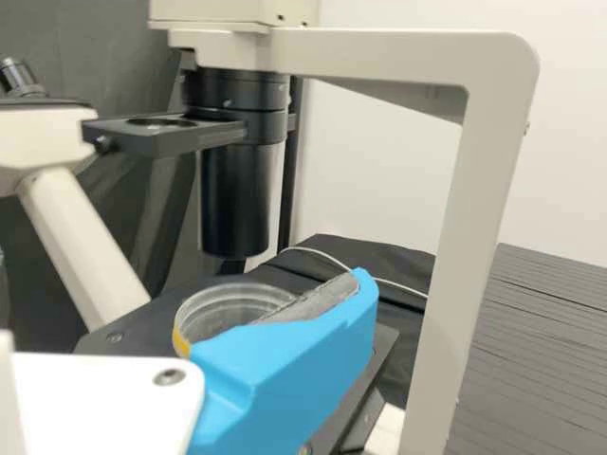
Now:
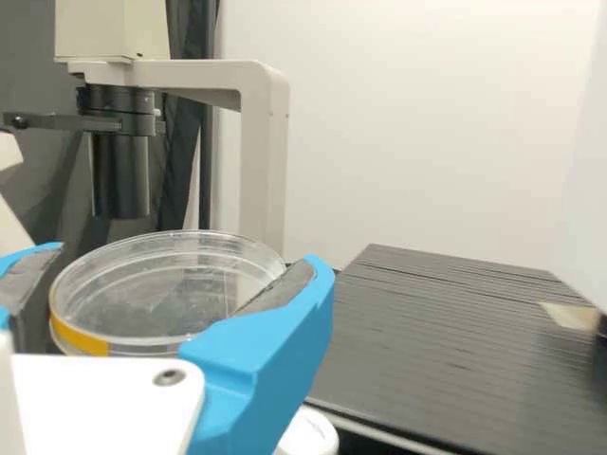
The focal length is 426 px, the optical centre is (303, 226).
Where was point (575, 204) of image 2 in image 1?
out of view
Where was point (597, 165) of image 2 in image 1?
out of view
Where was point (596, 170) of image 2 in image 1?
out of view
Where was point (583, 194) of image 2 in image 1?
out of view
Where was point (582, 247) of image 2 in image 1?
out of view
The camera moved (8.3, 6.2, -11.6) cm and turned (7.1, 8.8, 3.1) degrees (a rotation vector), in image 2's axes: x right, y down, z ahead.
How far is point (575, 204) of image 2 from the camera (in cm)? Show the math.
In image 1: out of view, so can't triangulate
Estimated depth ≈ 51.6 cm
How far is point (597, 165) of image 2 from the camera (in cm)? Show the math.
In image 1: out of view, so can't triangulate
Estimated depth ≈ 46.7 cm
